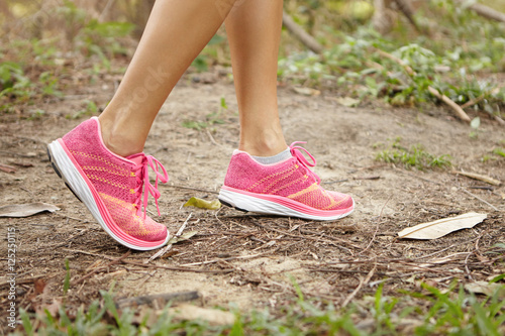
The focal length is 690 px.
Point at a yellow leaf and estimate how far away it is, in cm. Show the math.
Pixel: (442, 226)
Edge pixels: (399, 236), (487, 216)
Apparent size = √((487 − 399)² + (236 − 216)²) = 90 px
Real size ≈ 17.7 cm
Distance = focal length × real size ÷ apparent size = 690 × 17.7 ÷ 90 = 135.7 cm
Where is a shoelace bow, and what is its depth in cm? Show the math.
Pixel: (146, 183)
Edge pixels: (143, 218), (152, 156)
Apparent size = √((152 − 143)² + (218 − 156)²) = 63 px
Real size ≈ 11.4 cm
Distance = focal length × real size ÷ apparent size = 690 × 11.4 ÷ 63 = 124.9 cm
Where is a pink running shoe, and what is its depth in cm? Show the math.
Pixel: (282, 188)
Edge pixels: (226, 177), (354, 204)
Apparent size = √((354 − 226)² + (204 − 177)²) = 131 px
Real size ≈ 26.5 cm
Distance = focal length × real size ÷ apparent size = 690 × 26.5 ÷ 131 = 139.6 cm
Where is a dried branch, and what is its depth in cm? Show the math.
Pixel: (159, 299)
Edge pixels: (116, 303), (199, 295)
Apparent size = √((199 − 116)² + (303 − 295)²) = 83 px
Real size ≈ 12.9 cm
Distance = focal length × real size ÷ apparent size = 690 × 12.9 ÷ 83 = 107.2 cm
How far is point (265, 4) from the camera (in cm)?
131.7
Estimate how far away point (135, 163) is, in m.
1.223
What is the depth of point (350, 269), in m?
1.170
